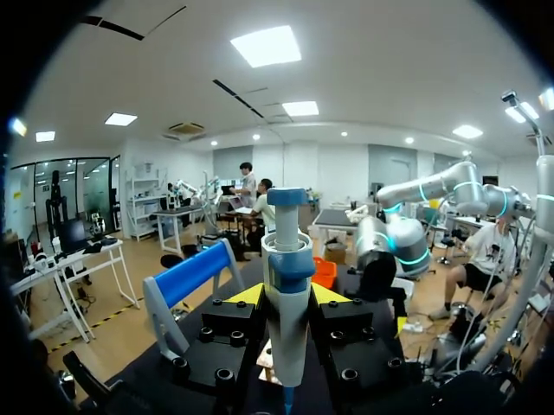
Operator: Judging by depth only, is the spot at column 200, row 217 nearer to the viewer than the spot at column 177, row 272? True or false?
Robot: false
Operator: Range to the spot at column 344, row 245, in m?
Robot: 2.65 m
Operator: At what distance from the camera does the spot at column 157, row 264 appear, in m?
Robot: 2.37 m
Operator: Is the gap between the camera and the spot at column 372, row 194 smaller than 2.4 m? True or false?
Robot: false
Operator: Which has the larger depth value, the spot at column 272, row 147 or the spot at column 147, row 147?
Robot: the spot at column 272, row 147
